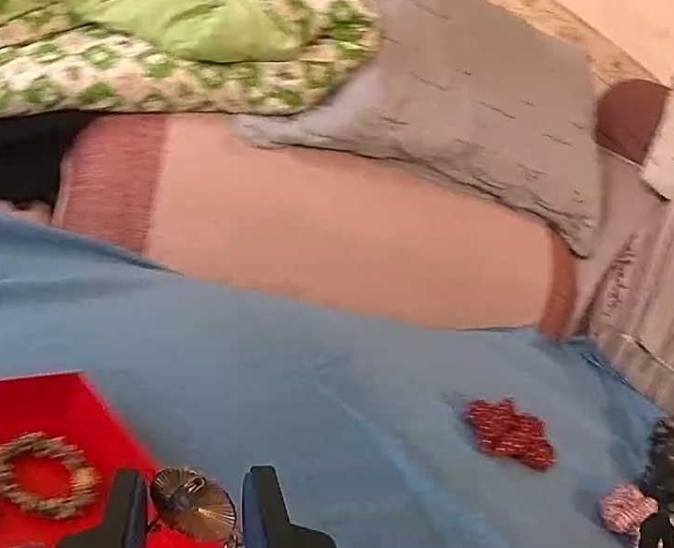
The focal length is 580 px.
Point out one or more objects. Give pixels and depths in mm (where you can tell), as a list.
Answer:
- bronze fan-shaped earring (197, 507): 114 mm
- beaded bracelet (44, 474)

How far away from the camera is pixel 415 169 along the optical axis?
2.596 ft

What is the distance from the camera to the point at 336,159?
0.730 m

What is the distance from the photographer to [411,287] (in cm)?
78.9

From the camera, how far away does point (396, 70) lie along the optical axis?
28.97 inches

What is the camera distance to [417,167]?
0.791m

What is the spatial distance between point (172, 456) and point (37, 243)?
0.995ft

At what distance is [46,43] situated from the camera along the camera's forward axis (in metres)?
0.573

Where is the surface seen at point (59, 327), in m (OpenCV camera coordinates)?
(-0.221, 0.041, 0.422)

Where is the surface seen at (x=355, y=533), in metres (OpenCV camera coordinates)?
(0.018, 0.165, 0.347)

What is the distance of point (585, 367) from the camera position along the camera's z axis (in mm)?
858

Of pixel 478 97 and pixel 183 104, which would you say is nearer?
pixel 183 104

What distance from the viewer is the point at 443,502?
0.419m

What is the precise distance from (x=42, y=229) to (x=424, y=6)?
623 millimetres

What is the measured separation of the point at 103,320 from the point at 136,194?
0.208 meters

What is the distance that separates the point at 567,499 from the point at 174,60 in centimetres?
62.0

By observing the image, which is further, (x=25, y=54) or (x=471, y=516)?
(x=25, y=54)

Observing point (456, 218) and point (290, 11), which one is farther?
point (456, 218)
